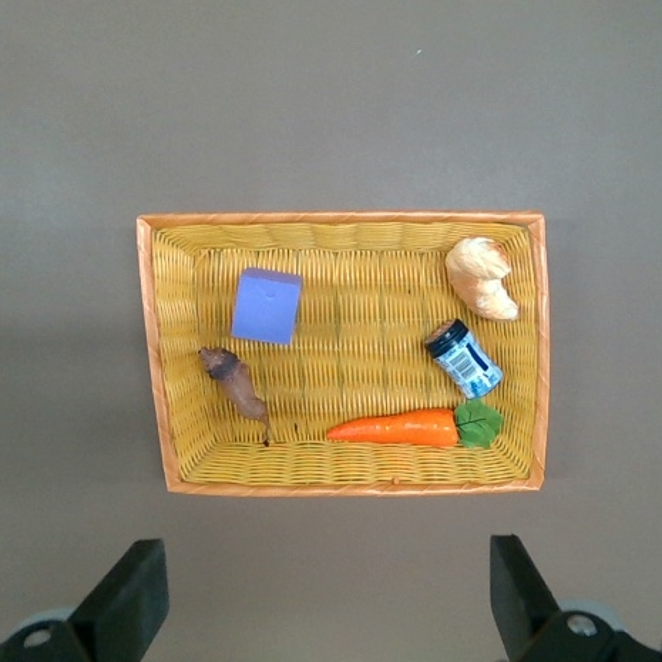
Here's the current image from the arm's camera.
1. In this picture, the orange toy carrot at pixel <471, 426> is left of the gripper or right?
right
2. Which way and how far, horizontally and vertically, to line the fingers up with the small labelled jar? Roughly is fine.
103 millimeters to the right, then 9 millimeters up
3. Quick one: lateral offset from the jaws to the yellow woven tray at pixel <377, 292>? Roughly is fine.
28 millimeters to the right
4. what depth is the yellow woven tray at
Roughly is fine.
596 millimeters
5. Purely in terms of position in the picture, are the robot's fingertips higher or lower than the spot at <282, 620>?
higher
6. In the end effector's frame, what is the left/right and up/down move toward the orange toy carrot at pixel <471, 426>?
126 millimeters to the right, then 75 millimeters down
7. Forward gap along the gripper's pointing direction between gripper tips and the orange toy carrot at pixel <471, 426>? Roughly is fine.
409 millimeters
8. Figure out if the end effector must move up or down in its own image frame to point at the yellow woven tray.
up
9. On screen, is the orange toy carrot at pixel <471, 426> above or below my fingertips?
above
